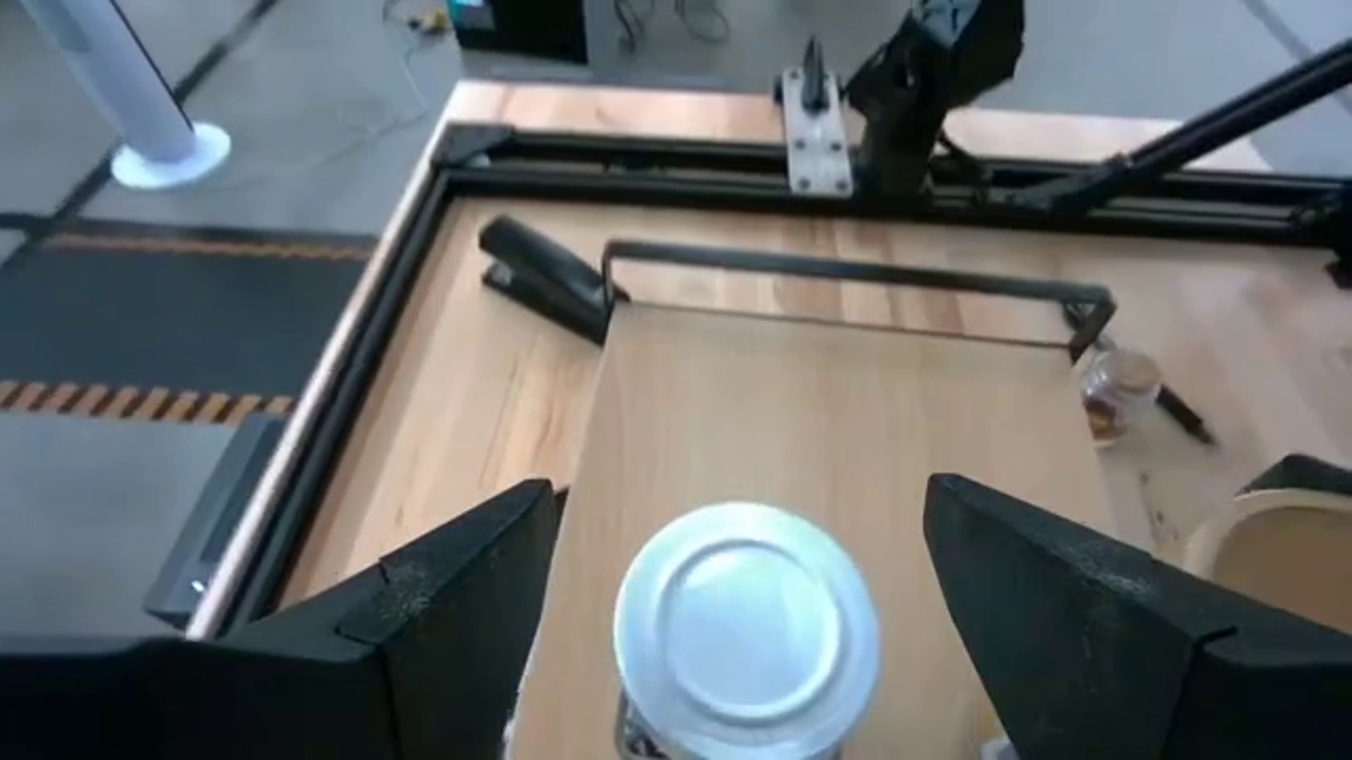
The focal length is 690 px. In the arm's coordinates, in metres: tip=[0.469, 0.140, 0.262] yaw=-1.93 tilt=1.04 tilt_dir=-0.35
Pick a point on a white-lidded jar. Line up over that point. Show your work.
White-lidded jar: at (742, 619)
Where the gripper would land: (740, 543)
Offset right in the image ≈ 0.000 m
Offset up in the image ≈ -0.013 m
Image right, in the arm's axes = (cos(yaw), sin(yaw)) = (cos(-1.93), sin(-1.93)) = (-0.352, -0.936)
Image up, in the arm's axes = (-sin(yaw), cos(yaw)) = (0.936, -0.352)
Move = offset right · image right + offset up · image up = 0.000 · (-0.352, -0.936) + (-0.013) · (0.936, -0.352) = (-0.012, 0.005) m
New position = tip + move = (0.469, 0.140) + (-0.012, 0.005) = (0.457, 0.145) m
Distance to move = √((-0.012)² + 0.005²) = 0.013 m
Lined up before moving (within 0.02 m)? 0.013 < 0.02, so yes
